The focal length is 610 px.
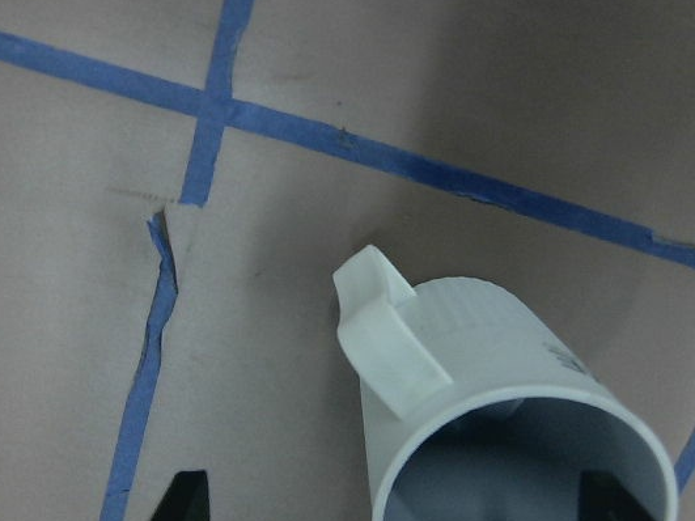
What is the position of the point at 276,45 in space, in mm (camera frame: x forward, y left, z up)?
(210, 24, 74)

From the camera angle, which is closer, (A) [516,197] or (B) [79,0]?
(B) [79,0]

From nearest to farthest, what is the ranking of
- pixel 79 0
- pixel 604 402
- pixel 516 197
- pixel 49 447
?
pixel 604 402 < pixel 79 0 < pixel 516 197 < pixel 49 447

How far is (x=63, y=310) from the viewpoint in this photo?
9.21 inches

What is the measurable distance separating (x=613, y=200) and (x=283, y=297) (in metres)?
0.132

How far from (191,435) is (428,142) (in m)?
0.153

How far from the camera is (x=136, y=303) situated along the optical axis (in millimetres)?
235

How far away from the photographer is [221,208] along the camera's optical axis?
0.740 feet

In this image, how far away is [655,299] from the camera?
0.807 ft

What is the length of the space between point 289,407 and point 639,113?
177 millimetres

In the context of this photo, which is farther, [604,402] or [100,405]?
[100,405]

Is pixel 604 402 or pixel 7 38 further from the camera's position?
pixel 7 38

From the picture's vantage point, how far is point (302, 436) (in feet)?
0.839

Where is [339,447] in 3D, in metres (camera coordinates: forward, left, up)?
(0.258, 0.003, -0.080)

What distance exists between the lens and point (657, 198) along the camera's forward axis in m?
0.234

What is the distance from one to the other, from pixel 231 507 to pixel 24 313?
0.119 m

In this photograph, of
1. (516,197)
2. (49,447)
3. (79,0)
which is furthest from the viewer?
(49,447)

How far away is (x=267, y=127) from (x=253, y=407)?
0.114 m

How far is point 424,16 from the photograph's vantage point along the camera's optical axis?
21.0 cm

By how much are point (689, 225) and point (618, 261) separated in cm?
3.0

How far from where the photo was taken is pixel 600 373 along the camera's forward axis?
0.836ft

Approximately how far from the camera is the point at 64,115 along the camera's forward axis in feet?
0.700

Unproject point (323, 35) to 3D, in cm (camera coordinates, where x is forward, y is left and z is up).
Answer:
(21.0, 0.8, 7.7)
